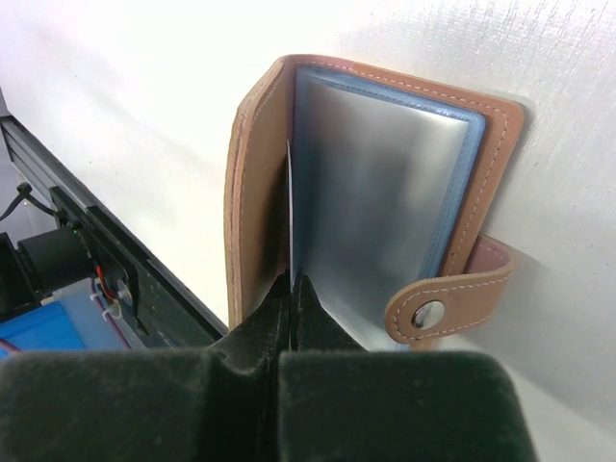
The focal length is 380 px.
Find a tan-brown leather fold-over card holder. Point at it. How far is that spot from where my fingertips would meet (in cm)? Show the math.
Where the fingertips would meet: pixel (295, 283), depth ≈ 14.9 cm
Tan-brown leather fold-over card holder: pixel (364, 168), depth ≈ 13.5 cm
Forward = object depth − fingertip depth = 13.5 − 14.9 = -1.4 cm
Right of the fingertips ≈ 2.5 cm
Down from the fingertips ≈ -4.3 cm
Straight-line distance = √(forward² + right² + down²) = √((-1.4)² + 2.5² + (-4.3)²) = 5.2 cm
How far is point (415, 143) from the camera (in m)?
0.12
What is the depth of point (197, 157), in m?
0.22
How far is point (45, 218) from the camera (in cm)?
56.2
